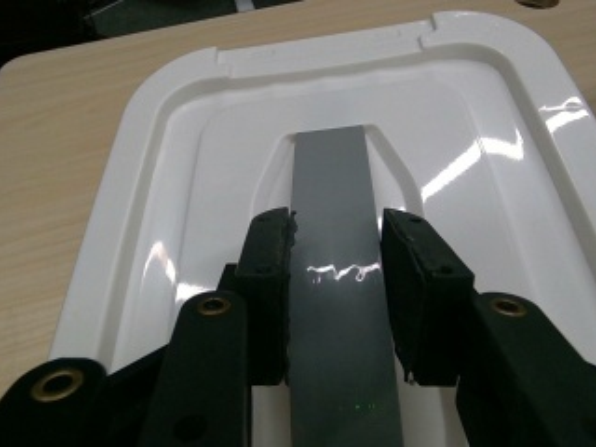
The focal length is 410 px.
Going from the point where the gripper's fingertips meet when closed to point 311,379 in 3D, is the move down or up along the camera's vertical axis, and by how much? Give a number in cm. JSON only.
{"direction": "down", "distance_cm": 2.4}

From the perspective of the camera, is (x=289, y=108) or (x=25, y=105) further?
(x=25, y=105)

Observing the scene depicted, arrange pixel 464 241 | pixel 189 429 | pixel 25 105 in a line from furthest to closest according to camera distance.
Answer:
pixel 25 105 > pixel 464 241 > pixel 189 429

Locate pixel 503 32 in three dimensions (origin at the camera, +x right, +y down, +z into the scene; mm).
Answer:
(81, -76, 158)

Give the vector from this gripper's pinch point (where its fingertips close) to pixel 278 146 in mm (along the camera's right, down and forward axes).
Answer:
(-17, -34, 26)

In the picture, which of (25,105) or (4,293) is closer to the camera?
(4,293)

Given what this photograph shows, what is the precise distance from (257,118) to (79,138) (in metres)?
0.23

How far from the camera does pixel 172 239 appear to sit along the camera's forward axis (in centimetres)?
12.6

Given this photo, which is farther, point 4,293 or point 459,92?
point 4,293

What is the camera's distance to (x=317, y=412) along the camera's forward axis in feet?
0.26

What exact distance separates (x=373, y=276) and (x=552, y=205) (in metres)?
0.06

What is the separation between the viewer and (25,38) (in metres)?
1.35

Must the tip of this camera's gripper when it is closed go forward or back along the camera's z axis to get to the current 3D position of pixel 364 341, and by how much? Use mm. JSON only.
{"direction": "back", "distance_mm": 29}

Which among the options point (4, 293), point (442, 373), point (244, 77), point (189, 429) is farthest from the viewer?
point (4, 293)

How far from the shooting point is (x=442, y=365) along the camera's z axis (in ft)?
0.25

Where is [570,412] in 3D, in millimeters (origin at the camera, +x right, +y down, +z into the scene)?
(33, 23, 48)

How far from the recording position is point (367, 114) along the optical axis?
5.68 inches

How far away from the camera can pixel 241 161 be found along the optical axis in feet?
0.46

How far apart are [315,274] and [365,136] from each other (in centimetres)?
6.2

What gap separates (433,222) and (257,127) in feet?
0.24

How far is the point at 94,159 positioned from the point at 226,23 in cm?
21.0

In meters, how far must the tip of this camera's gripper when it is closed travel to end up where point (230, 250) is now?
0.03

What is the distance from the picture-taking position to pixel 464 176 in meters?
0.12

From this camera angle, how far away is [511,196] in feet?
0.37

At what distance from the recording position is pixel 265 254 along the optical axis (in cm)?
8.1

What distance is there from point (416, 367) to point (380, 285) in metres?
0.02

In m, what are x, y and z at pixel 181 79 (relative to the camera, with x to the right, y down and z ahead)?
(-0.049, -0.060, 0.169)
